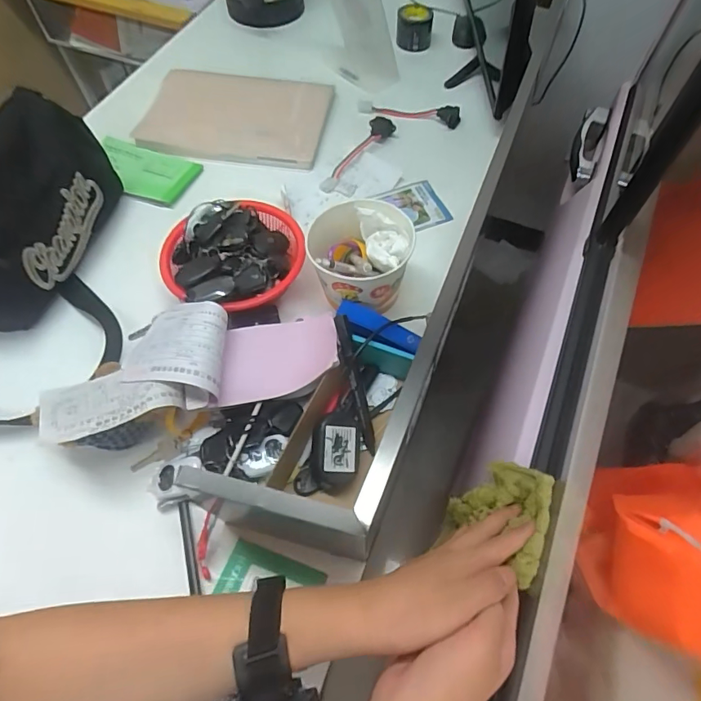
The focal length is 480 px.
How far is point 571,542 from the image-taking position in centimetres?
45.6

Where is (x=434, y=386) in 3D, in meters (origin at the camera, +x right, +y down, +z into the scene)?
(0.249, 0.104, 1.410)

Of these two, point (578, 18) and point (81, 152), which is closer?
point (81, 152)

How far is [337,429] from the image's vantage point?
499mm

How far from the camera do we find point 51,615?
13.22 inches

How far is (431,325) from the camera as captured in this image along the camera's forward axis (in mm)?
434

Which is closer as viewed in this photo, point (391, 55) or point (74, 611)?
point (74, 611)

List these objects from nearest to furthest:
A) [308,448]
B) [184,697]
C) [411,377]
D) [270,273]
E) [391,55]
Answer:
[184,697]
[411,377]
[308,448]
[270,273]
[391,55]

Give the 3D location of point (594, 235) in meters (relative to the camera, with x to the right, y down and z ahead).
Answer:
(0.314, -0.148, 0.599)

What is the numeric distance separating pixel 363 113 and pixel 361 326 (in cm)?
46.1

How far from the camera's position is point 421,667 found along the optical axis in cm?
32.8

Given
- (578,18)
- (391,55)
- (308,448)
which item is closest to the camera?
(308,448)

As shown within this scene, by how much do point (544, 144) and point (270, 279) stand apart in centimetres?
119.0

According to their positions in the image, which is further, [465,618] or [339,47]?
[339,47]

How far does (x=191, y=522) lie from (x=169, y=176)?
1.697 ft

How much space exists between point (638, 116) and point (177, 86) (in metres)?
0.769

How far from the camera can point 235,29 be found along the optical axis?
0.984 m

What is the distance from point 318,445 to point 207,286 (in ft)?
0.763

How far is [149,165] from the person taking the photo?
76.3cm

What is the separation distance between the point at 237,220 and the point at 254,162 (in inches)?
7.29

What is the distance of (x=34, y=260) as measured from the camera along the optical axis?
1.980 feet

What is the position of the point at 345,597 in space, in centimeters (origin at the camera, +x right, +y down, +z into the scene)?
(-0.3, 18.0, 35.6)

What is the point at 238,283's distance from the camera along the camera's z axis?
597 mm
